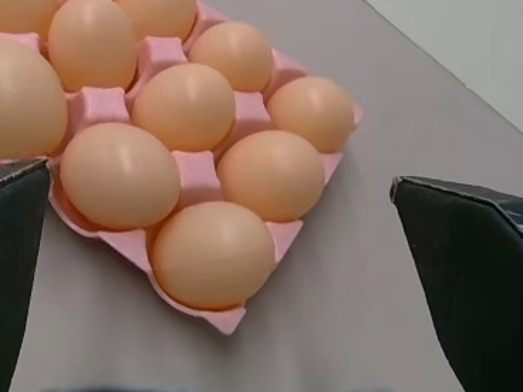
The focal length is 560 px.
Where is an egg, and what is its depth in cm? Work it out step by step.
Position in the image: (141, 196)
Opposite edges: (60, 176), (179, 176)
Apparent span = 179 − 60 = 119 px
Actual span ≈ 4.3 cm
Depth = focal length × actual span / apparent span = 560 × 4.3 / 119 = 20.2 cm
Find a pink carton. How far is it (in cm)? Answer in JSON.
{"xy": [90, 107], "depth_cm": 22.3}
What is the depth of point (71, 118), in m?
0.223
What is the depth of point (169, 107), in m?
0.228
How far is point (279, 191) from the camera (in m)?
0.221
